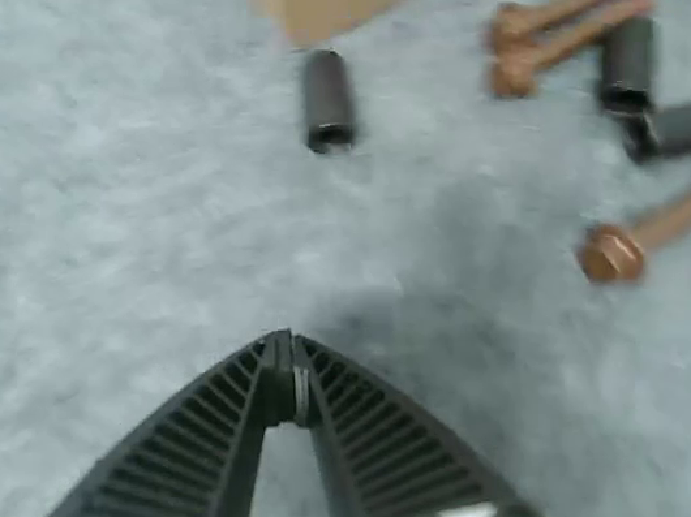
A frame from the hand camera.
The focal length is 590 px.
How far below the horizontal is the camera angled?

About 64 degrees.

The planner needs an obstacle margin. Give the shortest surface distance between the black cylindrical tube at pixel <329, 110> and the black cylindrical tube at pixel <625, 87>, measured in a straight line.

About 84 millimeters.

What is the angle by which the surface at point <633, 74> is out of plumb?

About 76 degrees.

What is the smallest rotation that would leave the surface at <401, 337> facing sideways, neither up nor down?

About 90 degrees.

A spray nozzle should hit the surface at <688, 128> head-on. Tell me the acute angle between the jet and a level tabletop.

About 56 degrees.

